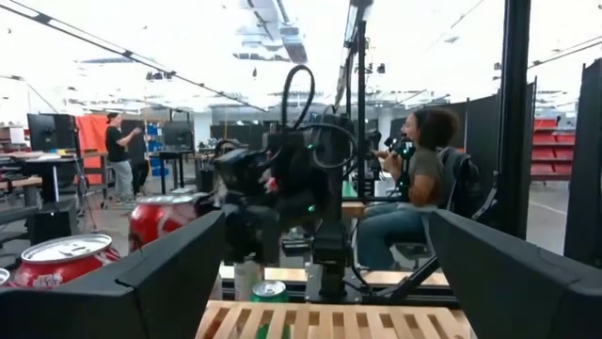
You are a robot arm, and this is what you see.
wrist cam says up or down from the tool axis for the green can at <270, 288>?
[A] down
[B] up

[A]

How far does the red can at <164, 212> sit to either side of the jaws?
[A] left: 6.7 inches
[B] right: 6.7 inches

[A]

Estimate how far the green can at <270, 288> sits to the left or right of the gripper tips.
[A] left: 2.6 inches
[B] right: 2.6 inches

[A]

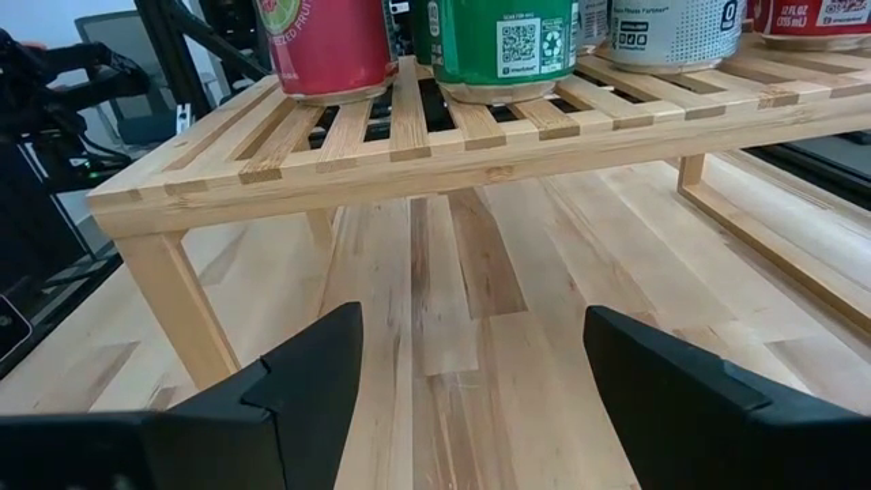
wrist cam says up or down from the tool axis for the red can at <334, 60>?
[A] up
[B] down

[A]

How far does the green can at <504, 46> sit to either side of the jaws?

right: 0.5 inches

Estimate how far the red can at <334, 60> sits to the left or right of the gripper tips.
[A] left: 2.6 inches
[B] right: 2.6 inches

[A]

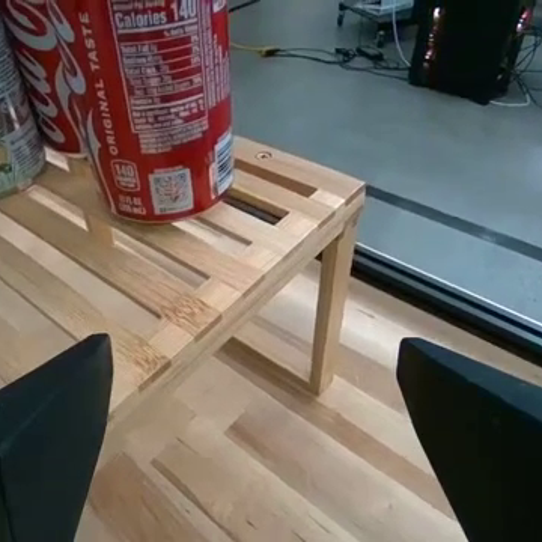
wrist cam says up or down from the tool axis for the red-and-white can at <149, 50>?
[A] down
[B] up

[B]

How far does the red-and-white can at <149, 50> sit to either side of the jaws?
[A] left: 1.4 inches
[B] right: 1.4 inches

[A]

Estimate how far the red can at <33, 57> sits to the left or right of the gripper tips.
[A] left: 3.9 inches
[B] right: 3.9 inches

[A]

